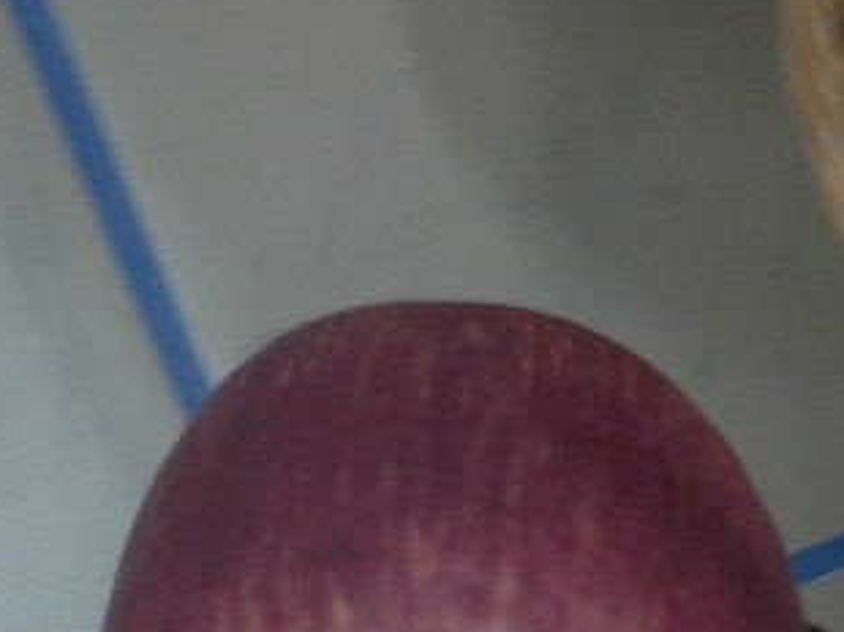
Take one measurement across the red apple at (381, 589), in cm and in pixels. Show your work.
True size ≈ 7.4 cm
Opposite edges: (115, 589), (793, 589)
Size in pixels = 793 − 115 = 678 px
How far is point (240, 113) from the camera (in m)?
0.306
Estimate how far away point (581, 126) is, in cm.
31.3
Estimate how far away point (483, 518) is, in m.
0.127
